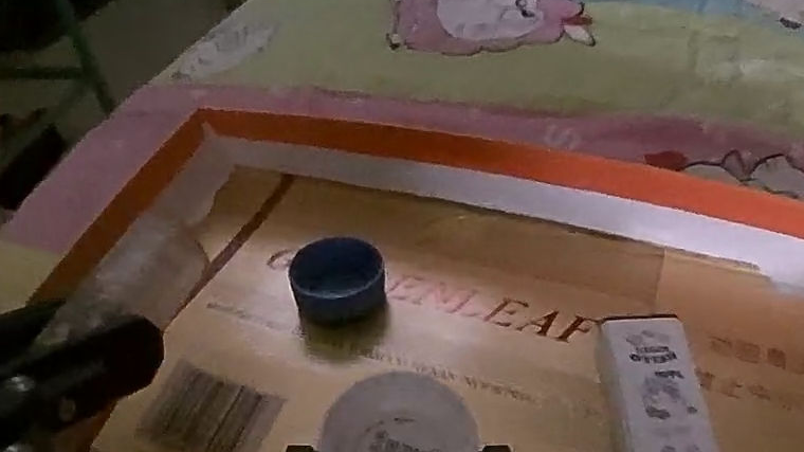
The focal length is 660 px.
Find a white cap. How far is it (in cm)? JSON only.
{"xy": [400, 443], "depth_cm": 12.1}
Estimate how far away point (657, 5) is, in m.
0.329
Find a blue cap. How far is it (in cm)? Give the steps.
Location: (335, 275)
Edges: (293, 290), (383, 268)
Size in the image = sqrt((383 - 293)^2 + (290 - 268)^2) = 93 px
Real size ≈ 2.9 cm
Depth = focal length * real size / size in the image = 660 * 2.9 / 93 = 20.6 cm
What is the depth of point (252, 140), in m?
0.253
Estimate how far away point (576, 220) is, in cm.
21.6
